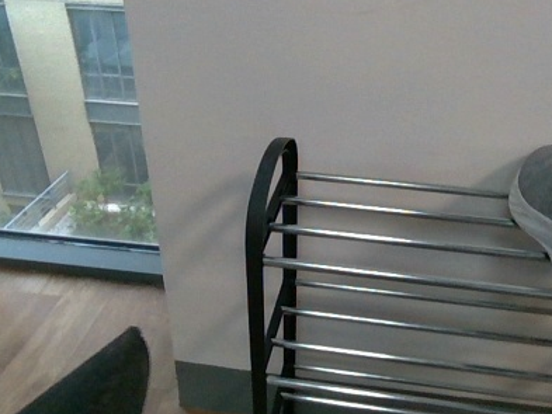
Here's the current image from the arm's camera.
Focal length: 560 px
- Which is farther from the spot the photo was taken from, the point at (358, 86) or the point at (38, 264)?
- the point at (38, 264)
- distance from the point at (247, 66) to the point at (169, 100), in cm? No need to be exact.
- 10 centimeters
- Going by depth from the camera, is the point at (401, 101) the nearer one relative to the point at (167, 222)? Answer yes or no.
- yes
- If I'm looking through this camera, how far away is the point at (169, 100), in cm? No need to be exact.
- 61 centimeters
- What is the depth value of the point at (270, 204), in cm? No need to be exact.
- 51 centimeters
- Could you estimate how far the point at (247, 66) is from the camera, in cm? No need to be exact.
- 57 centimeters
